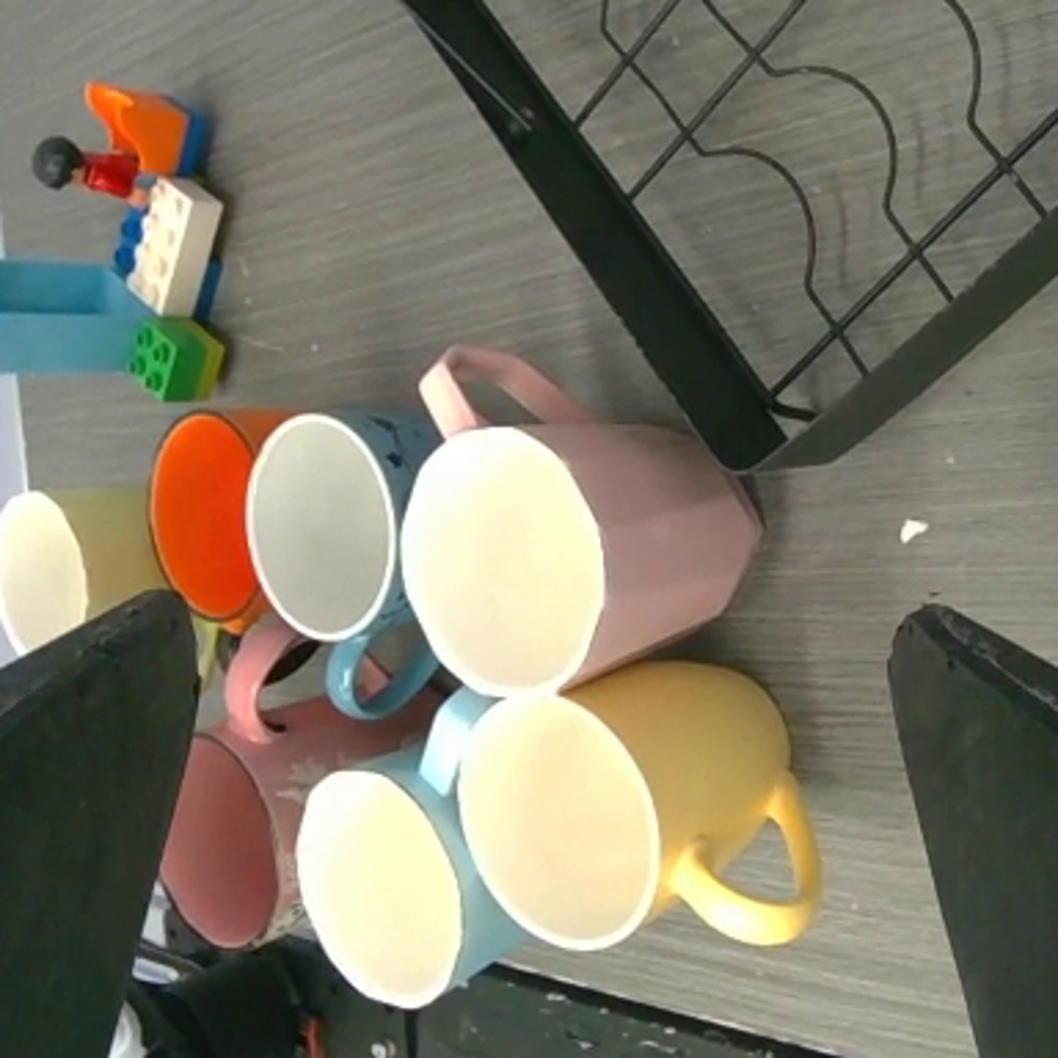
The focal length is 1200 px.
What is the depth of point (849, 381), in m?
0.387
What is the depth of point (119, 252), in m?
0.631
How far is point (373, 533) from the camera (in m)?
0.441
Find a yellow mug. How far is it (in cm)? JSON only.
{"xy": [624, 781], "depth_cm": 35.5}
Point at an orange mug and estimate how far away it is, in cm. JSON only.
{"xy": [216, 436], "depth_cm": 50.1}
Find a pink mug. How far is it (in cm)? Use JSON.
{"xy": [582, 527], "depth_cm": 34.3}
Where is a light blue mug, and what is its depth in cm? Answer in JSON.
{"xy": [332, 483], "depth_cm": 44.5}
